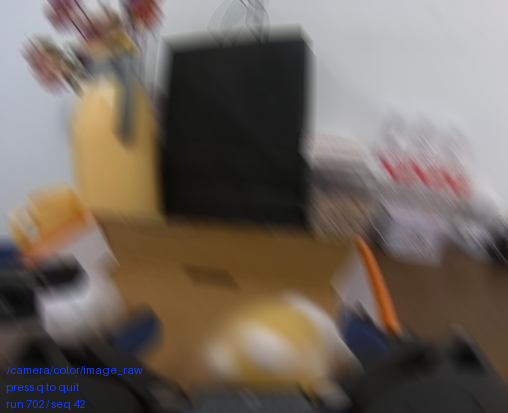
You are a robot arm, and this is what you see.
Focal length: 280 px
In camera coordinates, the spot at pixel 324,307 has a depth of 28 centimetres.
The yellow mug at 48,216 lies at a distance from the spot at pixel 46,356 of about 40 centimetres.
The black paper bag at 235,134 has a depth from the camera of 45 centimetres.
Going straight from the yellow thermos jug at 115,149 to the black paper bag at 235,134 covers 19 centimetres.
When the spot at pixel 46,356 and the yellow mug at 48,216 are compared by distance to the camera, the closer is the spot at pixel 46,356.
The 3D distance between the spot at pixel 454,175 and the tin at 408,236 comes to 17 centimetres.
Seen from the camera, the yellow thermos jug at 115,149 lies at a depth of 35 centimetres.
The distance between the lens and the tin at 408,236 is 39 centimetres.
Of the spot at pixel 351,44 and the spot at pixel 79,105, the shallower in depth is the spot at pixel 79,105.
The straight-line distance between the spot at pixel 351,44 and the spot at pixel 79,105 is 48 centimetres.
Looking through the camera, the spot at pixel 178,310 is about 27 centimetres away.
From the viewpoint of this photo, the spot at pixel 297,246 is 29 centimetres away.
